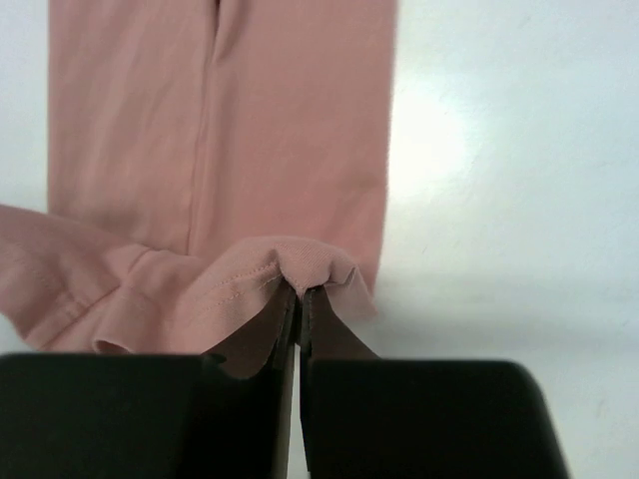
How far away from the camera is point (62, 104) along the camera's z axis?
0.261m

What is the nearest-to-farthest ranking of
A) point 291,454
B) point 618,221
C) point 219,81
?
1. point 291,454
2. point 618,221
3. point 219,81

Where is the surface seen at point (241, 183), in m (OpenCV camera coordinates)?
(-0.049, -0.039, 0.243)

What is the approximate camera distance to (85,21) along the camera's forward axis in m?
0.256

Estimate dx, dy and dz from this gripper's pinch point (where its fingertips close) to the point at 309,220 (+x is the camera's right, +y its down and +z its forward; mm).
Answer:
(0, -32, 88)

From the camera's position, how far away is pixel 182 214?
25.0cm

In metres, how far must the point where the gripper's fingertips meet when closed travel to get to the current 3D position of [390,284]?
0.096

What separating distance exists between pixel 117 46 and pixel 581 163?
292 mm

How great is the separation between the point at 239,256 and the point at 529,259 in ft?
0.532

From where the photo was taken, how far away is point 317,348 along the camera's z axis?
0.268 feet

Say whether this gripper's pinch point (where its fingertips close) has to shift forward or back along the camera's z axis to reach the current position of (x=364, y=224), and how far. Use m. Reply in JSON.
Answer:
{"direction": "forward", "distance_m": 0.083}

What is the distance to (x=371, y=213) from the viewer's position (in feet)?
0.759

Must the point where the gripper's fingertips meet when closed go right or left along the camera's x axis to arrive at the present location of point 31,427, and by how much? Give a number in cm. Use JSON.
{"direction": "left", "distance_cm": 1.6}

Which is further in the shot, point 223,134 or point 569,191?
point 223,134

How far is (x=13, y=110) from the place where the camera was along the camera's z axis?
10.53 inches

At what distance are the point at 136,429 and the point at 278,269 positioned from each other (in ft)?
0.394

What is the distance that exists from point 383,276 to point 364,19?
0.498 feet

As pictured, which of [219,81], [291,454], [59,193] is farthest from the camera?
[59,193]

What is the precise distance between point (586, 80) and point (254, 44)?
0.625 ft

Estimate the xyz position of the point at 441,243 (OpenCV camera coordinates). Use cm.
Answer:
(7.1, -0.1, 22.6)

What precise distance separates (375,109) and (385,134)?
0.016m

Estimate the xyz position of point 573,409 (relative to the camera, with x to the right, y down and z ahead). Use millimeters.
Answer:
(143, 93, 218)

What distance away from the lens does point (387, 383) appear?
32 millimetres

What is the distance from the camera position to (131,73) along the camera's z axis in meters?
0.252

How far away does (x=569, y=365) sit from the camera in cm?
21.8

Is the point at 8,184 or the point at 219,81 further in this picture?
the point at 8,184
